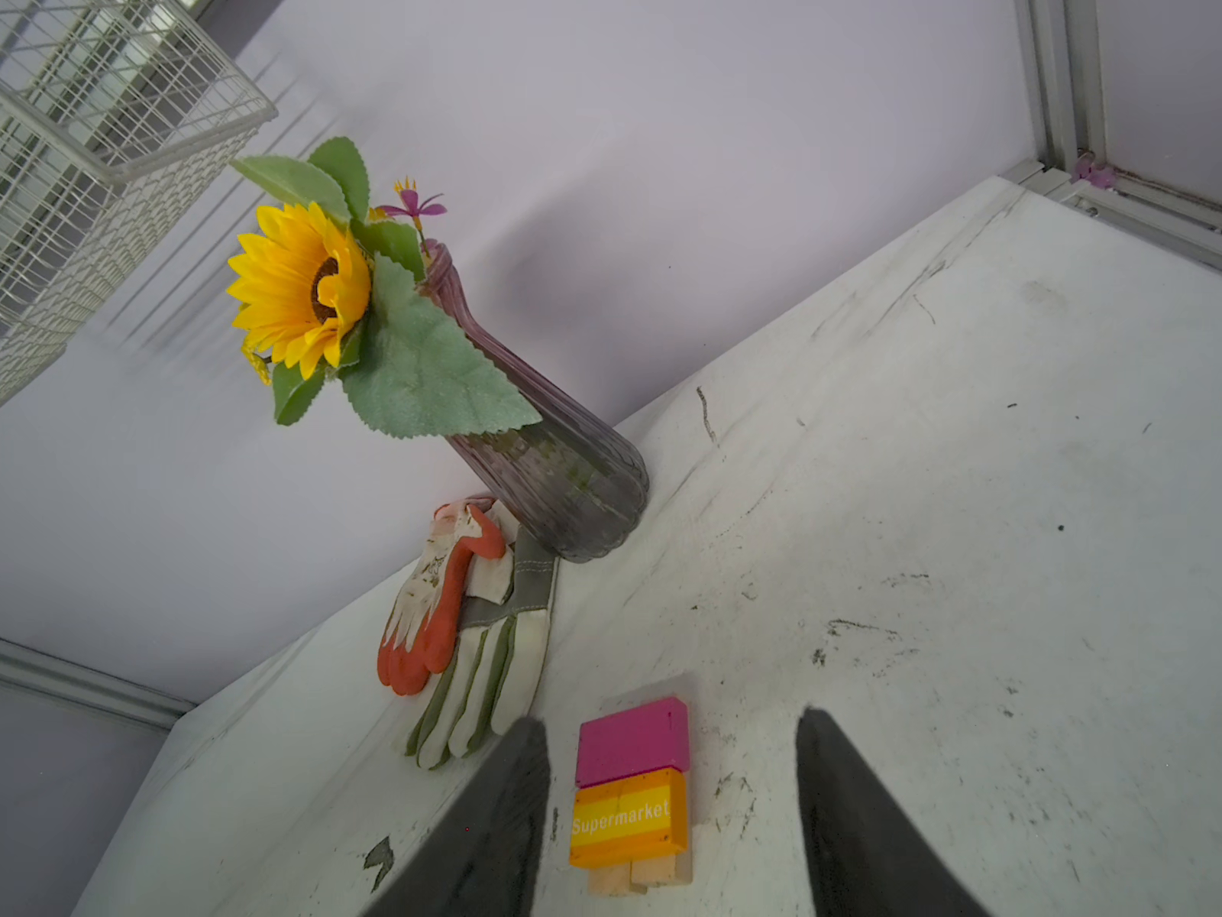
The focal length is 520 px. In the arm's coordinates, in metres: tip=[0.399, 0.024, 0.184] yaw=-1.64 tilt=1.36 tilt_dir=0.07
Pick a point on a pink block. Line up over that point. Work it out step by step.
Pink block: pixel (630, 743)
Where the gripper would land: (922, 900)
Error right in the picture ≈ -0.111 m
Error up in the picture ≈ 0.065 m
Picture right, in the arm's axes = (cos(yaw), sin(yaw)) = (cos(-1.64), sin(-1.64)) = (-0.069, -0.998)
Picture up, in the arm's axes = (-sin(yaw), cos(yaw)) = (0.998, -0.069)
Move = error right × picture right + error up × picture up = -0.111 × (-0.069, -0.998) + 0.065 × (0.998, -0.069) = (0.073, 0.106) m
Goal = tip + move = (0.399, 0.024) + (0.073, 0.106) = (0.472, 0.130) m
Distance to move = √(0.073² + 0.106²) = 0.129 m
Lined up before the move (within 0.02 m)? 0.129 ≥ 0.02, so no
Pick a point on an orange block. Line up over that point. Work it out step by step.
Orange block: pixel (630, 816)
Where the gripper would land: (922, 900)
Error right in the picture ≈ -0.110 m
Error up in the picture ≈ 0.035 m
Picture right, in the arm's axes = (cos(yaw), sin(yaw)) = (cos(-1.64), sin(-1.64)) = (-0.069, -0.998)
Picture up, in the arm's axes = (-sin(yaw), cos(yaw)) = (0.998, -0.069)
Move = error right × picture right + error up × picture up = -0.110 × (-0.069, -0.998) + 0.035 × (0.998, -0.069) = (0.043, 0.107) m
Goal = tip + move = (0.399, 0.024) + (0.043, 0.107) = (0.442, 0.131) m
Distance to move = √(0.043² + 0.107²) = 0.115 m
Lined up before the move (within 0.02 m)? 0.115 ≥ 0.02, so no
